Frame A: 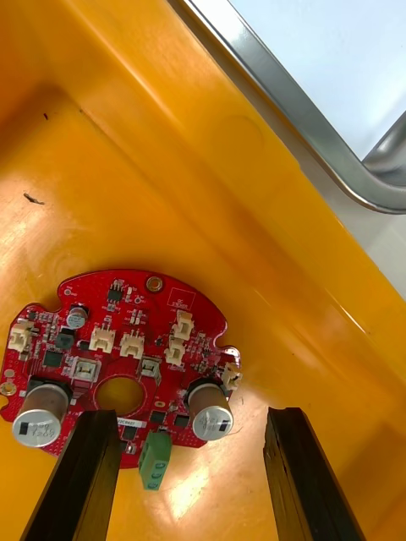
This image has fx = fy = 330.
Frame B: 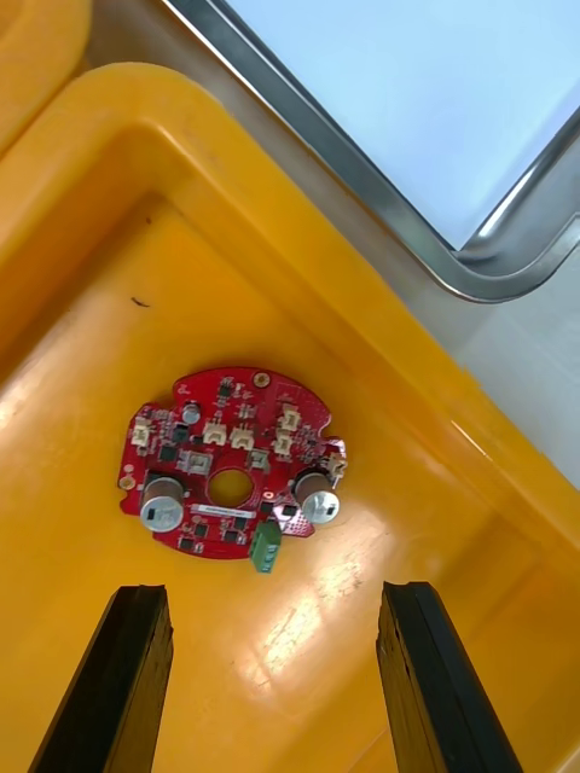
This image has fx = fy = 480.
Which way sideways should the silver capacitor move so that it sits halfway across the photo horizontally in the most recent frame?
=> right
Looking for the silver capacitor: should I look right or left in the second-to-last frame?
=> left
